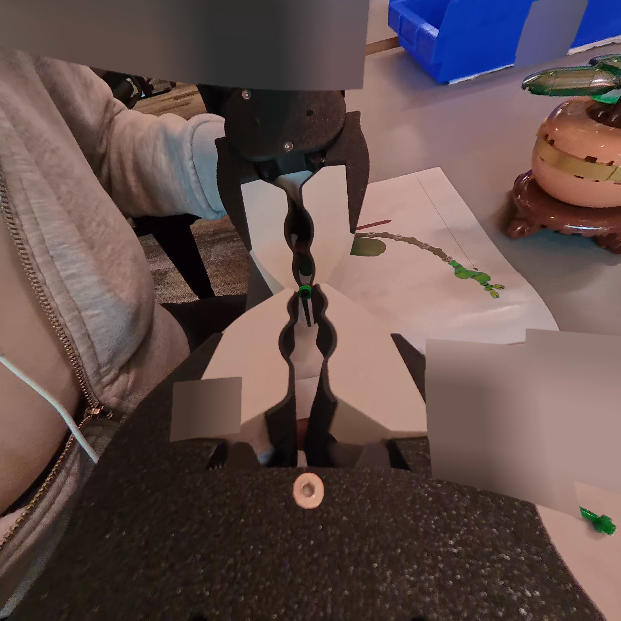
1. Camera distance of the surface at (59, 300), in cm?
about 14.6 cm
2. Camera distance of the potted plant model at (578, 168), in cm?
about 14.8 cm
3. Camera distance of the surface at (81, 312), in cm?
about 15.6 cm
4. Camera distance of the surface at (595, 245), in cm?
about 18.5 cm
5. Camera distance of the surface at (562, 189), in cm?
about 16.3 cm
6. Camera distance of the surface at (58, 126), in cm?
about 17.9 cm
